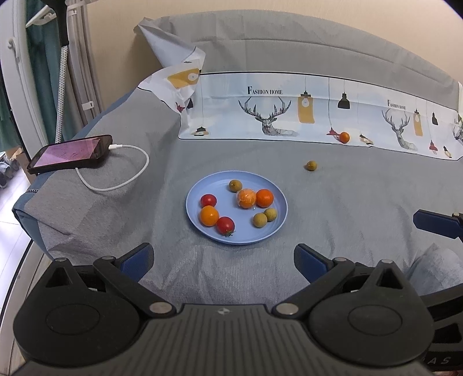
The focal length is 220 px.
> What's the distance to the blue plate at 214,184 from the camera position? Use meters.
0.469 meters
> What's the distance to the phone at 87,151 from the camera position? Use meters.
0.278 meters
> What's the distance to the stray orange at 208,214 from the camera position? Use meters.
0.380 meters
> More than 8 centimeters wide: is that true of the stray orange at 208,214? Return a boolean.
false
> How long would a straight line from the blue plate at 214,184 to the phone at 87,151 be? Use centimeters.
27.2 centimeters
